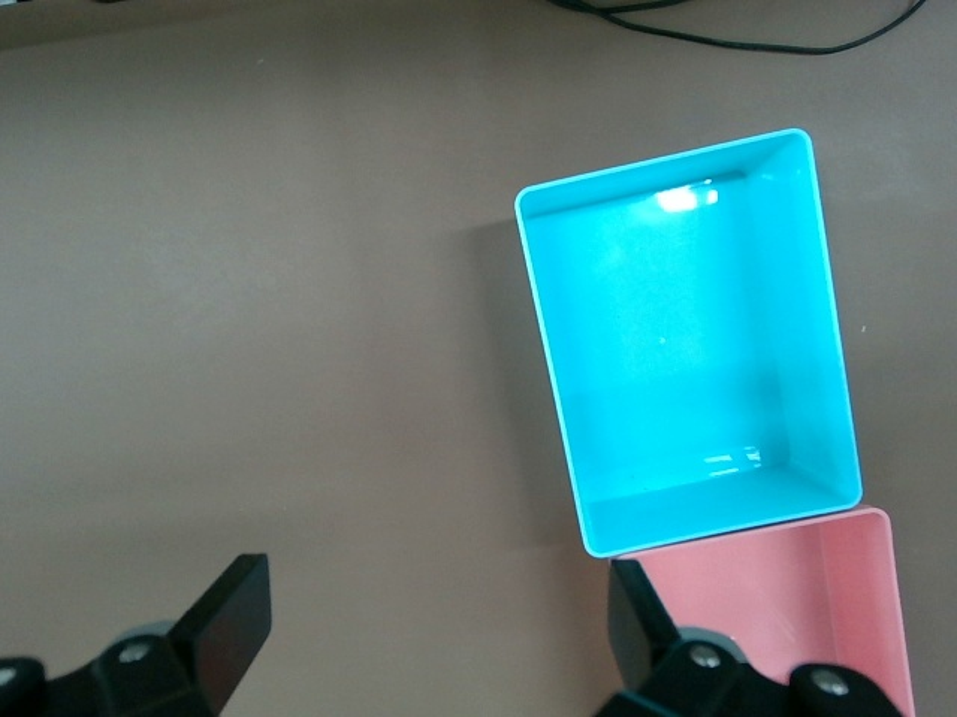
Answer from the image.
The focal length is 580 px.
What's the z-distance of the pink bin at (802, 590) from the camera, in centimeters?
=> 59.3 cm
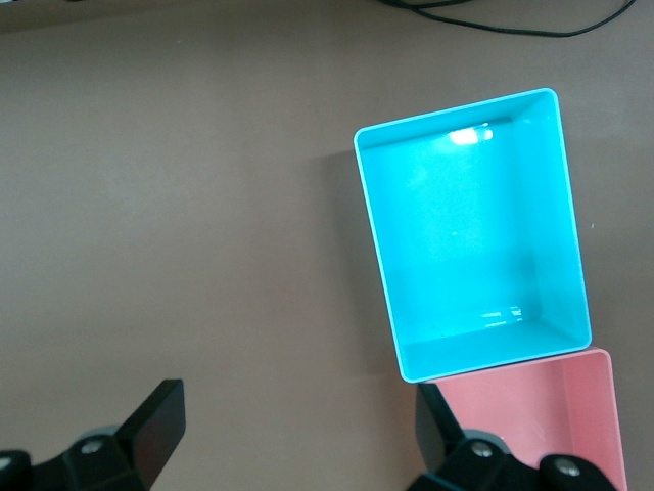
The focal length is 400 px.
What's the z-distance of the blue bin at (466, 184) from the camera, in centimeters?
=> 56.8 cm
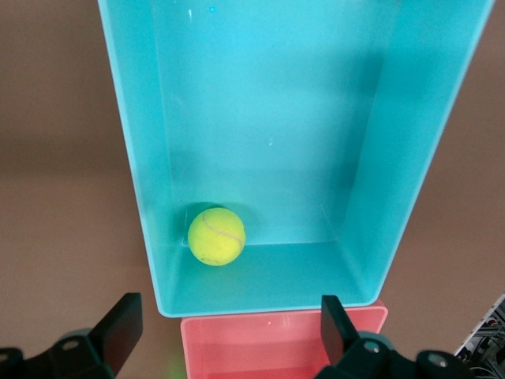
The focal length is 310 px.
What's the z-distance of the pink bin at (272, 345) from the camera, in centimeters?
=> 53.1 cm
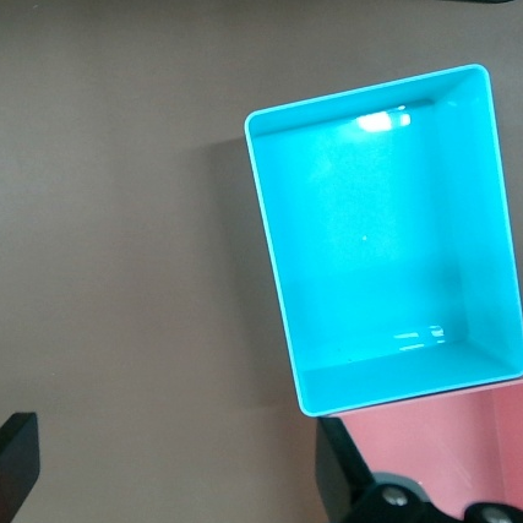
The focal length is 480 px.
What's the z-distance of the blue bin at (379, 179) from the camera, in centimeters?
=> 56.8 cm
